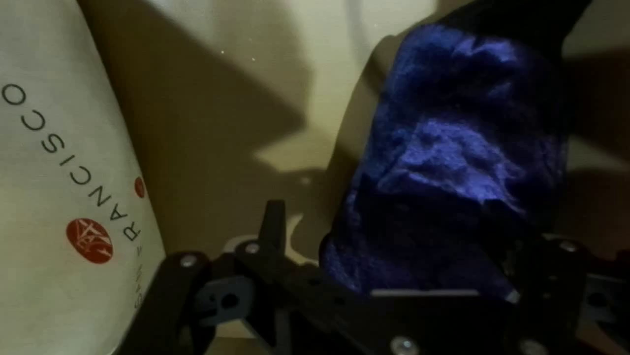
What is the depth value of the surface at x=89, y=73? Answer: The camera is 8.2 in from the surface at x=89, y=73.
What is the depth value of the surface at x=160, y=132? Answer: The camera is 10.1 in from the surface at x=160, y=132.
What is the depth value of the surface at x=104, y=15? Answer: The camera is 8.8 in from the surface at x=104, y=15.
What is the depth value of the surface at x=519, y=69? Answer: The camera is 7.1 in from the surface at x=519, y=69.
